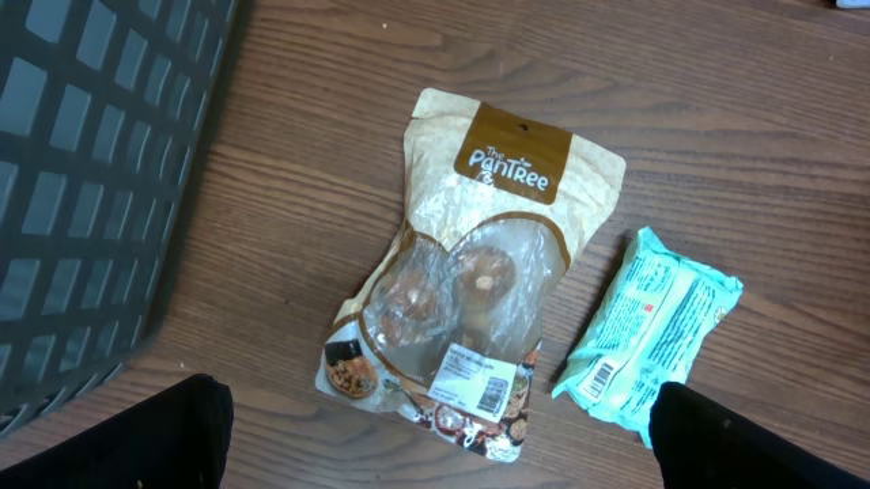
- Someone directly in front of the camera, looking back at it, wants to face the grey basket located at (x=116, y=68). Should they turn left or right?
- Right
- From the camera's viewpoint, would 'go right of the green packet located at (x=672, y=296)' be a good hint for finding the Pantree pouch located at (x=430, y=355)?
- No
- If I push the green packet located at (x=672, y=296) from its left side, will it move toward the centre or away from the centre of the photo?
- Away from the centre
